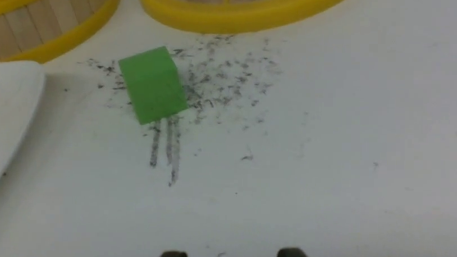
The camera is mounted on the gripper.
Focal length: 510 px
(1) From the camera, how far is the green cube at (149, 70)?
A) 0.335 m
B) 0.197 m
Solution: A
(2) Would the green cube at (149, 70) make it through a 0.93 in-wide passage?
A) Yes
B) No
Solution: B
